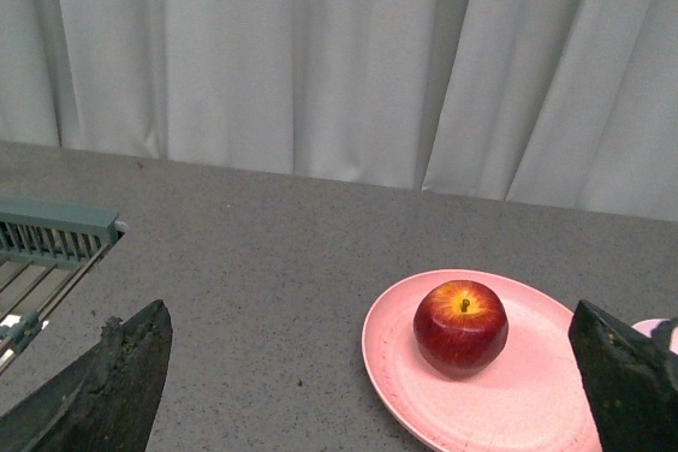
<question>Relative to the gripper, how far over to the left or right is the apple?</question>
<answer>10.5 cm to the right</answer>
<question>Suppose you drive the end effector forward by 40 cm. Would you still come up short of the plate located at [518, 422]? (Y/N)</question>
<answer>N</answer>
<question>Determine the lateral and vertical displacement of the end effector required to align it with the plate located at [518, 422] in the tool frame.</question>
<answer>15.5 cm to the right; 27.3 cm down</answer>
<question>how far in front of the tool tip is the apple, along the approach</question>
<answer>22.8 cm</answer>
